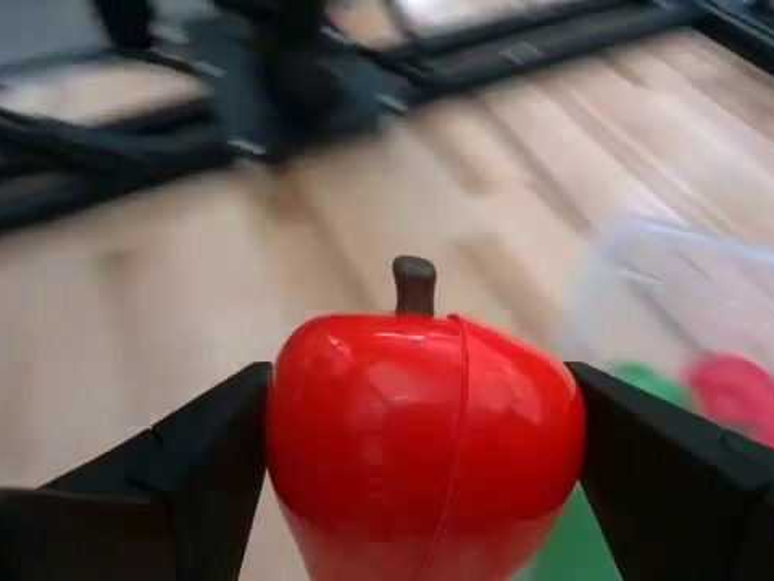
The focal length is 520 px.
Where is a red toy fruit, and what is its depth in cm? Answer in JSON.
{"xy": [426, 412], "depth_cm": 7.7}
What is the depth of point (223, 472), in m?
0.07
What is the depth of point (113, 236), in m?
0.34
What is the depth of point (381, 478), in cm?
7.7
